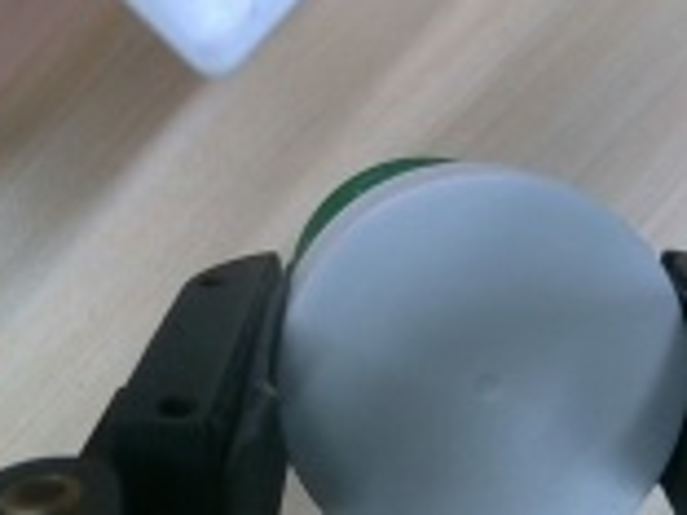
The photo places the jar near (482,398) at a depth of 0.089 m.
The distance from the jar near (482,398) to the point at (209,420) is 0.028 m.
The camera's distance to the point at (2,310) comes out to 0.226 m.
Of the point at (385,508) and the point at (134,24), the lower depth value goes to the point at (385,508).
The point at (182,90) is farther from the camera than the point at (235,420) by 0.144 m.
